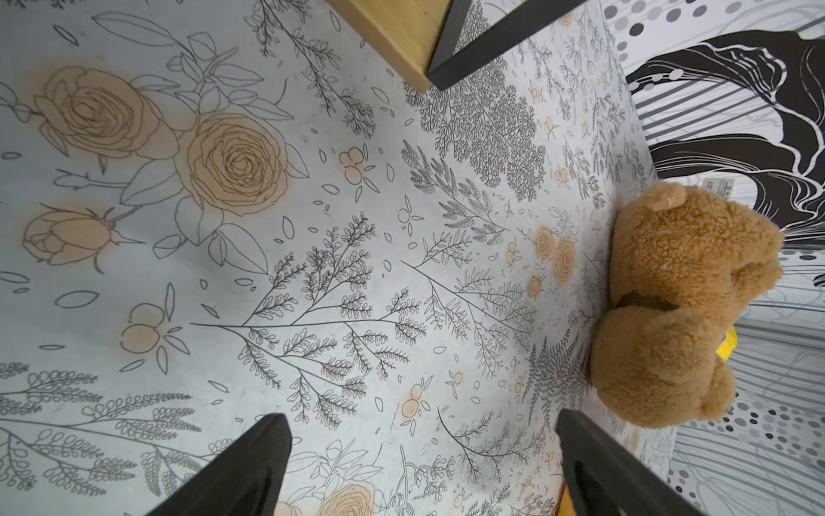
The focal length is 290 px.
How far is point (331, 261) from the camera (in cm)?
14.9
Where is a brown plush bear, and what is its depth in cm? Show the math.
Pixel: (694, 260)
Endpoints: (632, 422), (718, 197)
Size in pixels = sqrt((718 - 632)^2 + (422 - 197)^2) = 241 px
True size: about 21.9 cm
Depth = focal length * true size / size in pixels = 290 * 21.9 / 241 = 26.4 cm
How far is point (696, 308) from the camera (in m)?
0.282
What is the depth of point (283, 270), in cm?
13.6
